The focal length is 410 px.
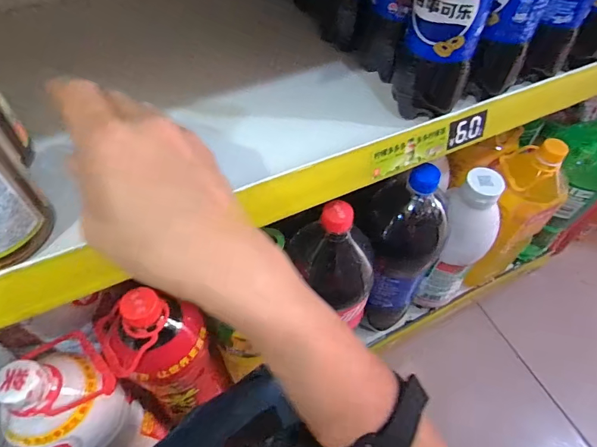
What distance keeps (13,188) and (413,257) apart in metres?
0.389

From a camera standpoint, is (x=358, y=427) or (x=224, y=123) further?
(x=224, y=123)

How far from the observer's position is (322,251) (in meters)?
0.412

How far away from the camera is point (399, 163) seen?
1.151ft

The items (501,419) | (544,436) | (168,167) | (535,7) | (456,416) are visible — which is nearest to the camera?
(168,167)

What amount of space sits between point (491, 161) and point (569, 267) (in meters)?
0.794

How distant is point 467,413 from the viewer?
0.963m

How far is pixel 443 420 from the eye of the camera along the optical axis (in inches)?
40.69

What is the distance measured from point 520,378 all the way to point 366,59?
73.1cm

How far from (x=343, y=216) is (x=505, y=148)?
31.6cm

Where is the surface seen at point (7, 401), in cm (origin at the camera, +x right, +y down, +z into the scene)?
(-20.0, 12.3, 29.9)

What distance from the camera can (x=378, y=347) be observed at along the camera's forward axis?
65.0cm

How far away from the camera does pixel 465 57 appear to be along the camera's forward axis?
315mm

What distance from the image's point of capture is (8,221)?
0.250 m

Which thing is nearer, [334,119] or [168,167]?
[168,167]

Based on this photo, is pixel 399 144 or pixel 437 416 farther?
pixel 437 416

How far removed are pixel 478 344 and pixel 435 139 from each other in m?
0.728

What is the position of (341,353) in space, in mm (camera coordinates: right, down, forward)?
(24, 72, 226)

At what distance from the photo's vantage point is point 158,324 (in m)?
0.364

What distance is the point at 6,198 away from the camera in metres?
0.245

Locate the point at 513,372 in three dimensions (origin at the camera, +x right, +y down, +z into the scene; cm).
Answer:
(44.7, 30.8, 82.2)

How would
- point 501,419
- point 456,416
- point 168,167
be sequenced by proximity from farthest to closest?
point 456,416
point 501,419
point 168,167

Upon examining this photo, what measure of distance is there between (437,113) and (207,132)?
19.7cm
